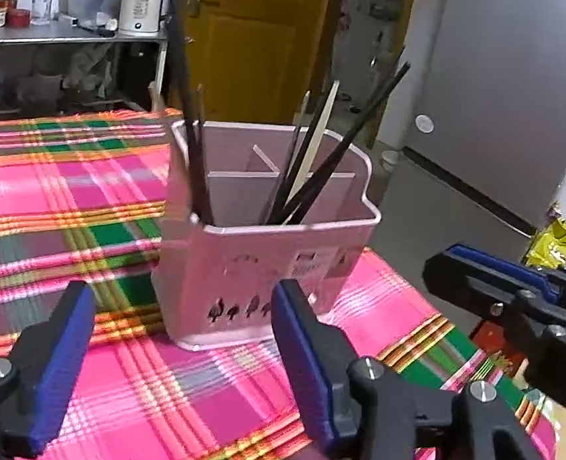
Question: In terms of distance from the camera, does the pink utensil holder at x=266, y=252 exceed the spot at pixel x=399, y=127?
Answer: No.

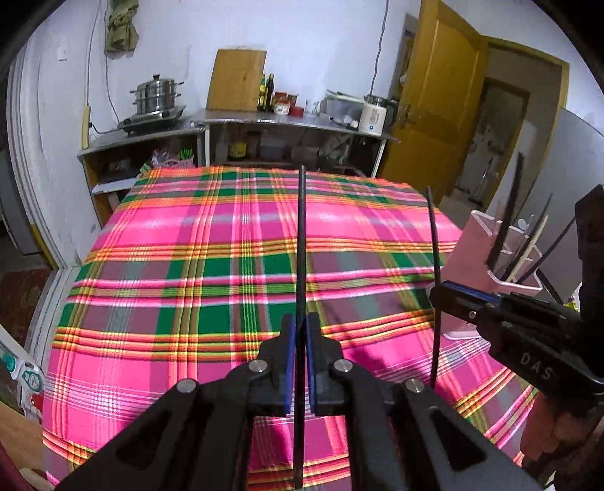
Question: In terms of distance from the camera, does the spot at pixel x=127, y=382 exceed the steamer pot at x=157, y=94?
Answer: No.

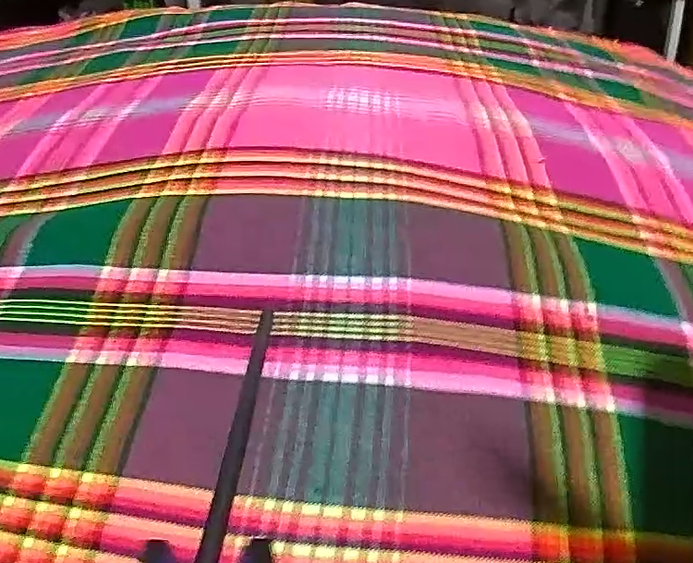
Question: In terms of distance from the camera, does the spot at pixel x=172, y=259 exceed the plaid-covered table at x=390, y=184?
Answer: No.

